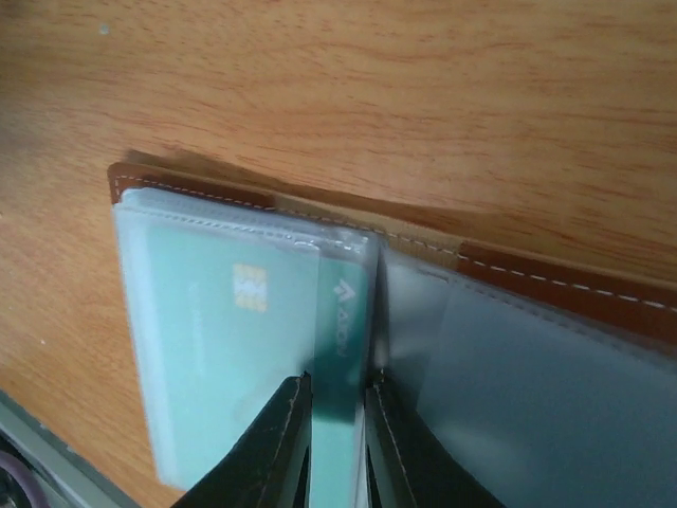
depth of the point at (x=457, y=111)
(Unit: centimeters)
=> 7.0
How far away from the viewer does the teal-green card at (x=341, y=339) sit? (Unit: centimeters)
=> 8.6
Next: the point at (x=272, y=342) or the open card holder at (x=550, y=282), which is closer to the camera?
=> open card holder at (x=550, y=282)
